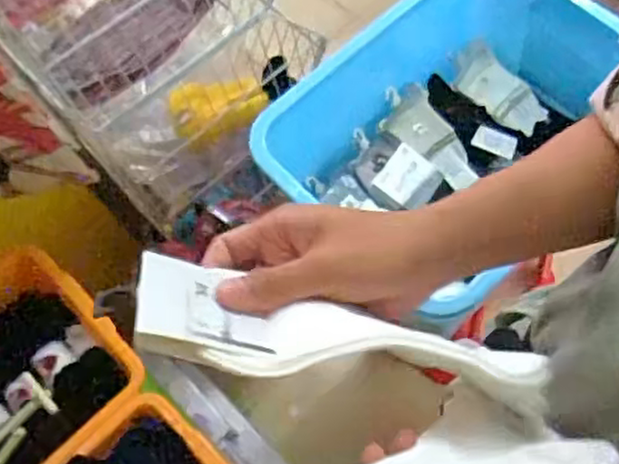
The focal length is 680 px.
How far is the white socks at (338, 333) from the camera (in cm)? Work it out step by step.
Endpoints: (136, 296), (544, 409)
Real size: about 21.7 cm
Apparent size = sqrt((544 - 136)^2 + (409 - 296)^2) = 423 px
Depth = focal length * real size / apparent size = 680 * 21.7 / 423 = 34.9 cm
